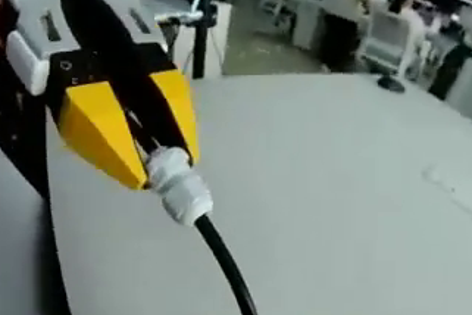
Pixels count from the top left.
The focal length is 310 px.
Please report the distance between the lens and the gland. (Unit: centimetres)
11.6 cm

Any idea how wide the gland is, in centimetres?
1.8 cm

